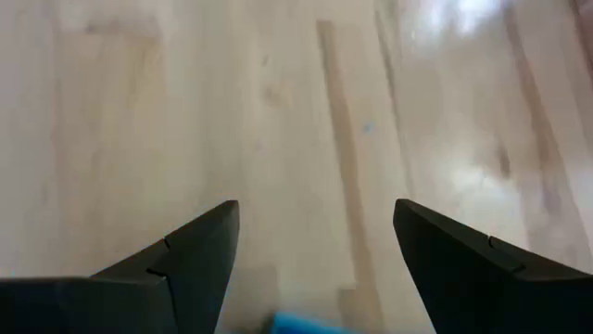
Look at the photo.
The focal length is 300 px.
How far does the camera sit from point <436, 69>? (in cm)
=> 20.8
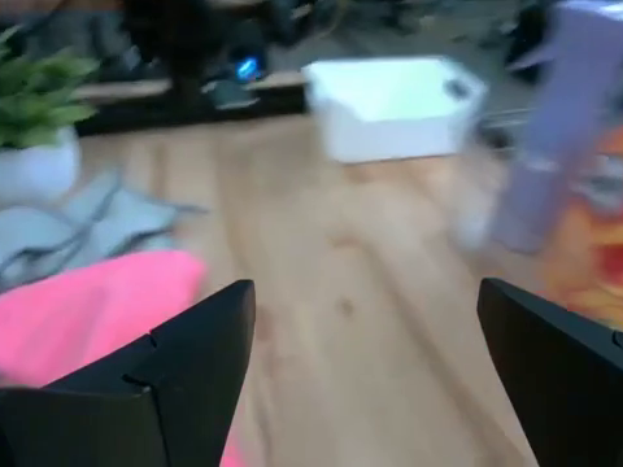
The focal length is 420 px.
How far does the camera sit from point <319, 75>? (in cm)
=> 52.2
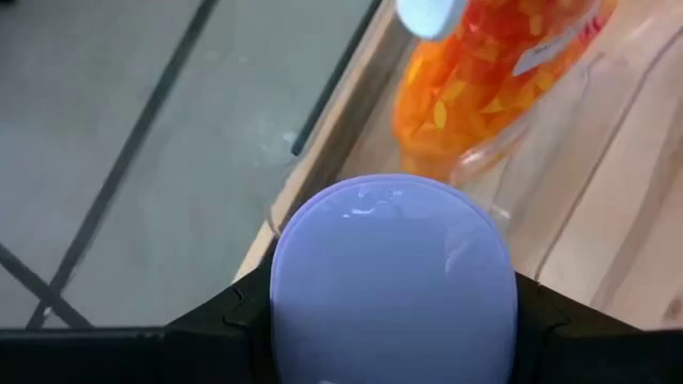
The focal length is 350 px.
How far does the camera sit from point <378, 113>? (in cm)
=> 31.8
